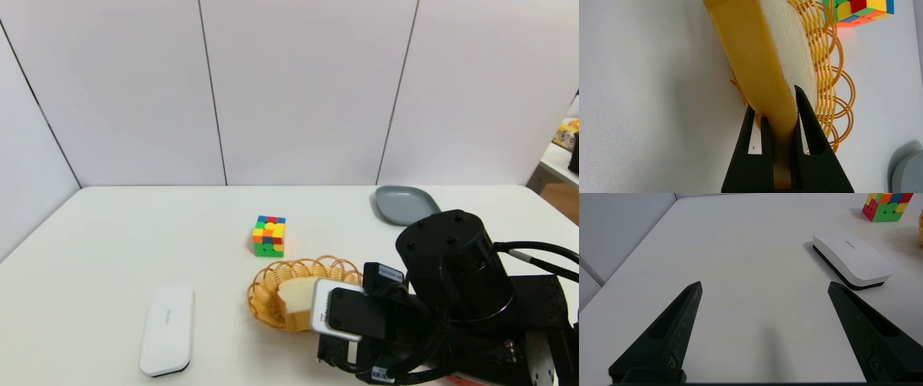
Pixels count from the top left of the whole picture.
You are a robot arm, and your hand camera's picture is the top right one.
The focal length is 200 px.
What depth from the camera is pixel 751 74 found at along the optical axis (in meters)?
0.089

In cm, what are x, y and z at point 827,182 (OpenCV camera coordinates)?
(2.7, 3.0, 7.0)

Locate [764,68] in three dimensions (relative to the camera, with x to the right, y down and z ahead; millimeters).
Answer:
(6, -12, 87)

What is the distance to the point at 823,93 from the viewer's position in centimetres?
18.9

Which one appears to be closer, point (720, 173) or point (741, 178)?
point (741, 178)

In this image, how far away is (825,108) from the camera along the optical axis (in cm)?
18.8

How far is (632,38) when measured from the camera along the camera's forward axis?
15.7 centimetres

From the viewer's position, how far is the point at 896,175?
30.6 cm

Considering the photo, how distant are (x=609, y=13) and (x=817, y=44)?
0.560 feet

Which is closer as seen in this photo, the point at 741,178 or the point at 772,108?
the point at 741,178

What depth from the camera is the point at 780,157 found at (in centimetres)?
9.9

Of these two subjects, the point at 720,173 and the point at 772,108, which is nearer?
the point at 772,108

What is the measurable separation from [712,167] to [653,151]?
52 millimetres

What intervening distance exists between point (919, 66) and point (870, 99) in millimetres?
178

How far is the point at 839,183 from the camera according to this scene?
0.228ft

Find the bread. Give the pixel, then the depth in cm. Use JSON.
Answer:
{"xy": [750, 54], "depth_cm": 8.5}

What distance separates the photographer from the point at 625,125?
152 mm

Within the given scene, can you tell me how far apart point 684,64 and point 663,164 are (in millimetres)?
84
